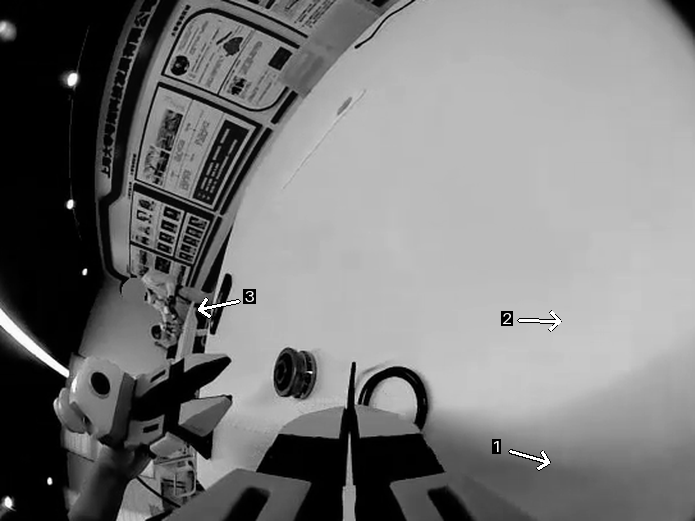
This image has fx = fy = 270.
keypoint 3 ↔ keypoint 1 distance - 2261 millimetres
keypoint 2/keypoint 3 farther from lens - keypoint 3
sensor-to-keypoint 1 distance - 56 millimetres
